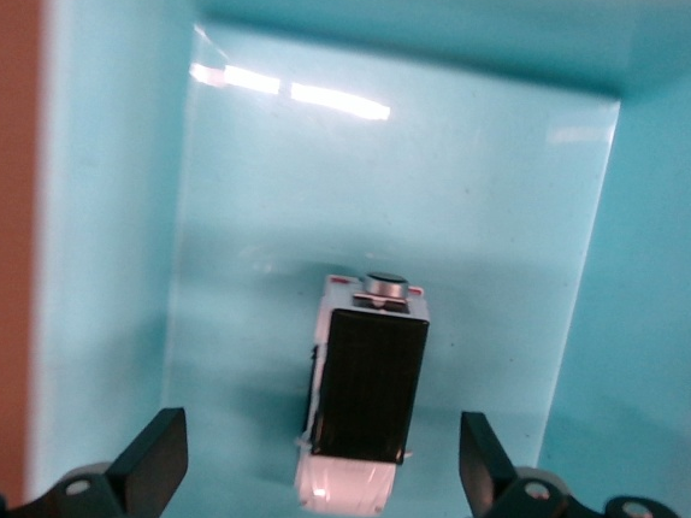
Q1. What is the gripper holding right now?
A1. Nothing

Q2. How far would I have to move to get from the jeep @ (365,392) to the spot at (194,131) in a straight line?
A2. 15.1 centimetres

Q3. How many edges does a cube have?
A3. Twelve edges

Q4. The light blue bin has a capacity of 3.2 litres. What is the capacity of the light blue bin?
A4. The light blue bin has a capacity of 3.2 litres.

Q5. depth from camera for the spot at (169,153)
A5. 21.9 centimetres

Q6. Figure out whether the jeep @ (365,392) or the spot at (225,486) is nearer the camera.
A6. the jeep @ (365,392)

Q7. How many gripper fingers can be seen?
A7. Two

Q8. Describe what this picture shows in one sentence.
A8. A white toy vehicle with a black roof sits inside a light blue bin, with two dark gripper fingers at the bottom edge of the view.

